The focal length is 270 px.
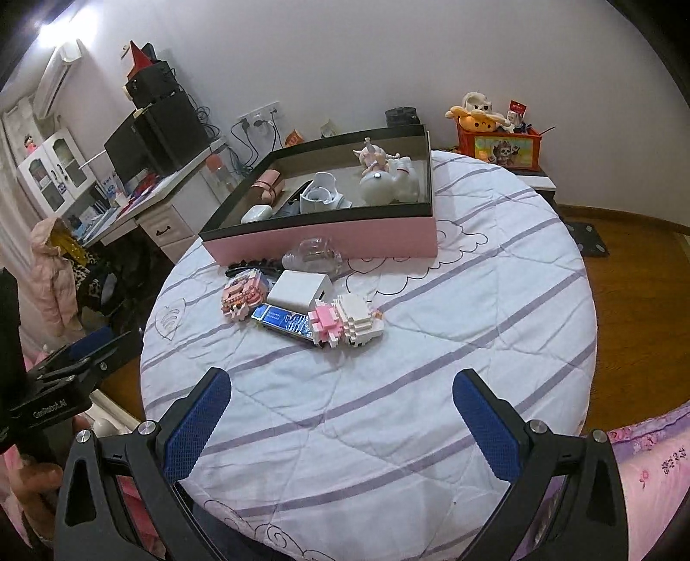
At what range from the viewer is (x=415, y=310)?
210mm

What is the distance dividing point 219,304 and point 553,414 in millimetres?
336

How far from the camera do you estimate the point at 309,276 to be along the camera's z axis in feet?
0.804

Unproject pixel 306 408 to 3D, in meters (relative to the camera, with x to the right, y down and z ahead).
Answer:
(-0.025, 0.084, 0.184)

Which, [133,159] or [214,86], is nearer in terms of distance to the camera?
[214,86]

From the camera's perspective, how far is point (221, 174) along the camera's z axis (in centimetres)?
103.6

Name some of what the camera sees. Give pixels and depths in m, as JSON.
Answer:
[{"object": "blue pack", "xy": [283, 322], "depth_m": 0.231}, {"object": "white charger block", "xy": [298, 289], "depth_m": 0.240}]

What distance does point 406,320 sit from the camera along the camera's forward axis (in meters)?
0.206

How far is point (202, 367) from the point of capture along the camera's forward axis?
0.236 m

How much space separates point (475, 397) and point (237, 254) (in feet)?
0.986

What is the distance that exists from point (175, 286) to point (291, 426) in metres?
0.291

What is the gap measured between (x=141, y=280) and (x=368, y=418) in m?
1.794

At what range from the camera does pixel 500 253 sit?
0.216 metres

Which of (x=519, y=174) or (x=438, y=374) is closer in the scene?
(x=438, y=374)

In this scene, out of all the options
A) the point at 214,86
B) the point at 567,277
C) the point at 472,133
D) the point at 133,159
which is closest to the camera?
the point at 567,277

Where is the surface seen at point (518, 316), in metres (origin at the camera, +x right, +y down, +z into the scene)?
(0.140, 0.016, 0.174)

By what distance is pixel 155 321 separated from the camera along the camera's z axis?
1.011 feet

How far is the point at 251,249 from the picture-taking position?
29.7 cm
